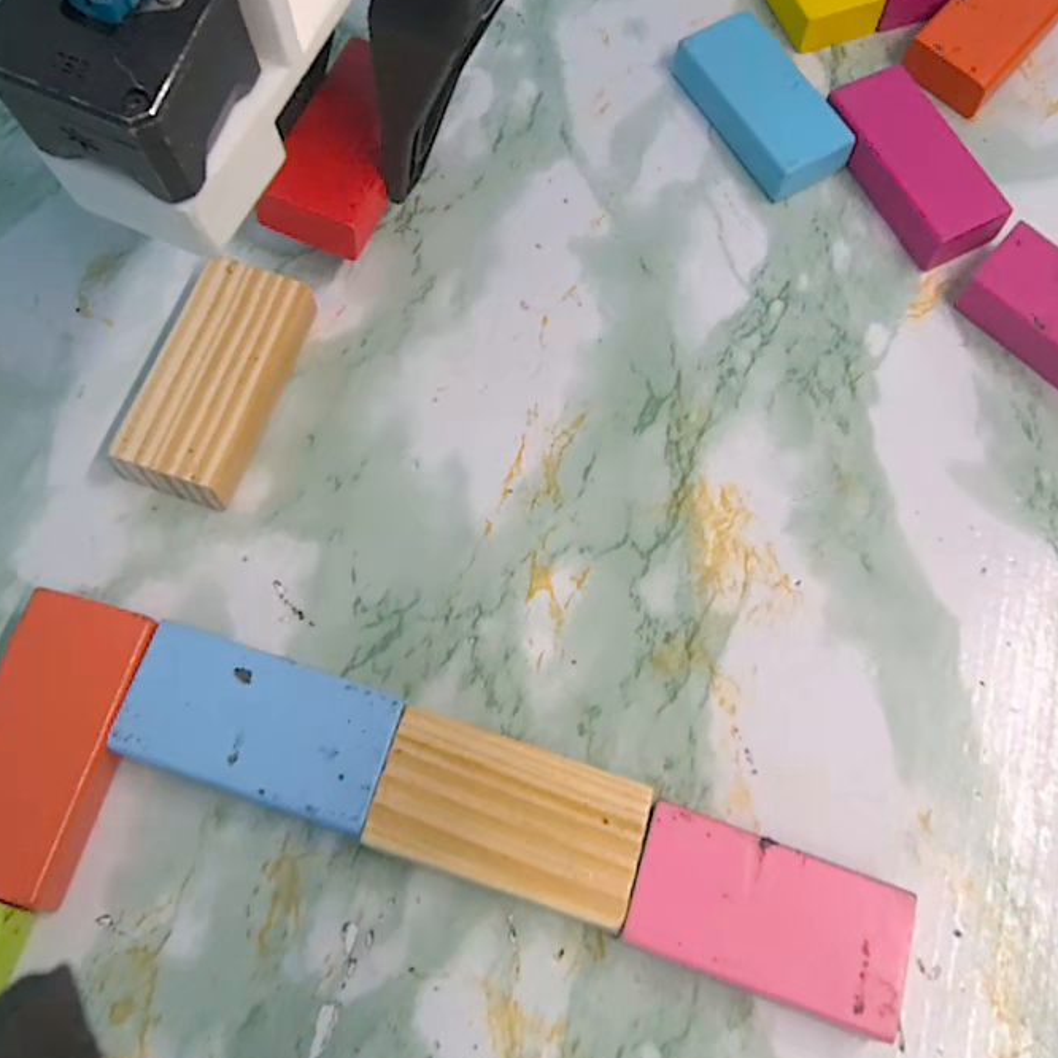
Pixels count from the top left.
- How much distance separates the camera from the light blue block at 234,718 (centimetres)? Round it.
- about 24 cm
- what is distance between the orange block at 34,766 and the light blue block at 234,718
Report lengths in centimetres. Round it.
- about 4 cm
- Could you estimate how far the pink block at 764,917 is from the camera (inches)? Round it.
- about 9 in
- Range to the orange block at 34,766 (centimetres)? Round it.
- about 23 cm
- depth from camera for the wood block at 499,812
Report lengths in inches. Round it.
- about 9 in
